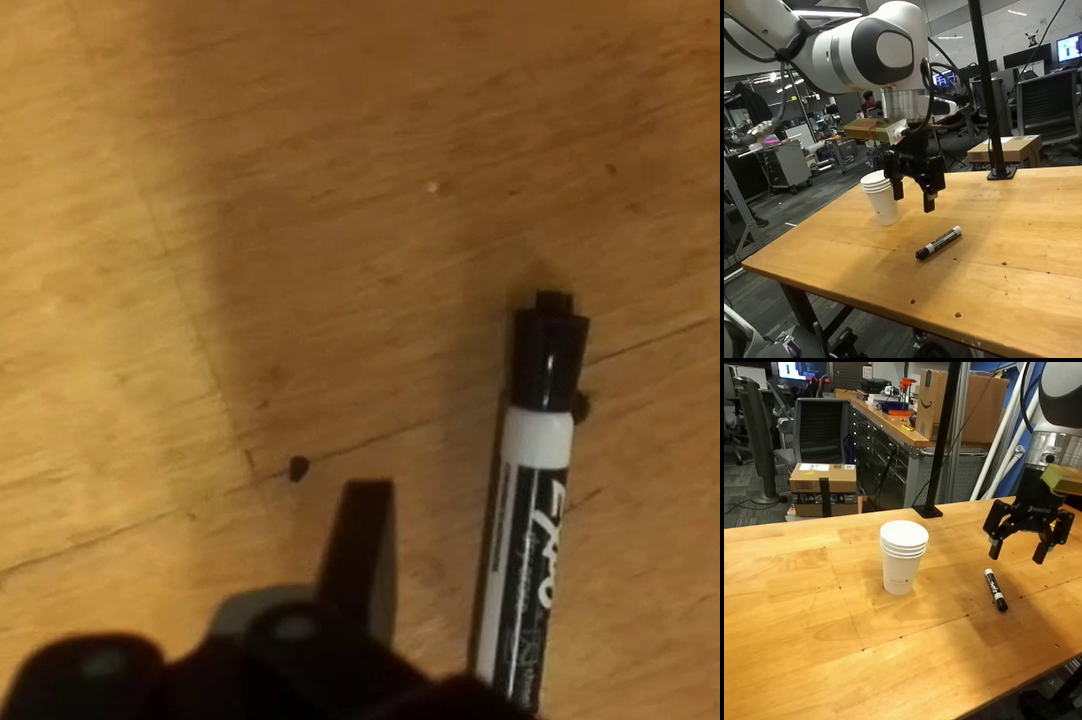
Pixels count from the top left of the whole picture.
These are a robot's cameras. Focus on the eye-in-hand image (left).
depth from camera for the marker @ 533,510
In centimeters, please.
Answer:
25.4 cm.
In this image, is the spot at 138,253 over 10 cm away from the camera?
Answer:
Yes.
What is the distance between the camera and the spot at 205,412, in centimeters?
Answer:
27.0 cm.
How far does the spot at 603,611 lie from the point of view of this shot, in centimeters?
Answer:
27.5 cm.
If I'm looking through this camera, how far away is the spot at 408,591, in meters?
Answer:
0.275 m.
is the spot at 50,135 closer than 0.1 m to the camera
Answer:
No.
